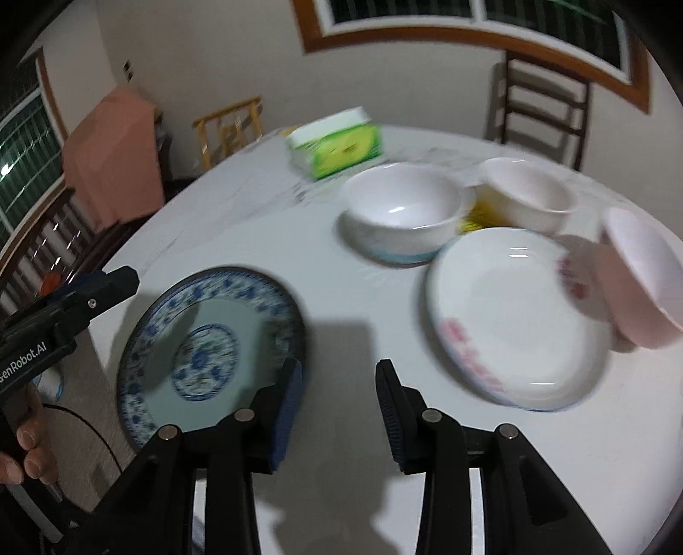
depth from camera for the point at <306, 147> The camera is 13.8 in from the point at <306, 147>.
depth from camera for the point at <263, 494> The camera is 5.4 in from the point at <263, 494>.
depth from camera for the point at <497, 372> The camera is 6.3 in from the point at <497, 372>.
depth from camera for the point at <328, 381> The camera is 7.3 in from the point at <328, 381>.
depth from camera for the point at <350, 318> The camera is 8.5 in from the point at <350, 318>.
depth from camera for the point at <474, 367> The camera is 6.3 in from the point at <474, 367>.
